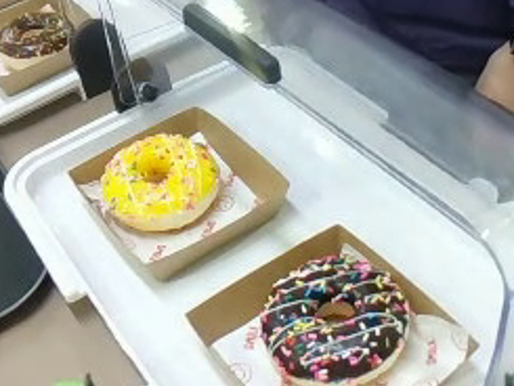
How wide do my fingers need to spread to hold the yellow donut?
a) 0.055 m b) 0.020 m c) 0.033 m d) 0.092 m
d

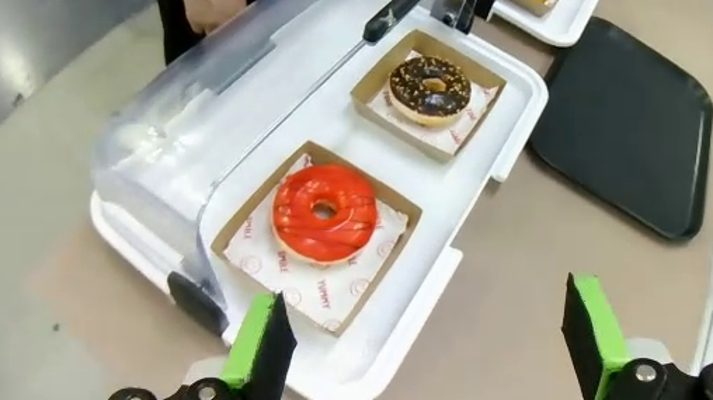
How wide do my fingers need to spread to hold the red-glazed donut?
a) 0.050 m b) 0.091 m c) 0.166 m d) 0.027 m
b

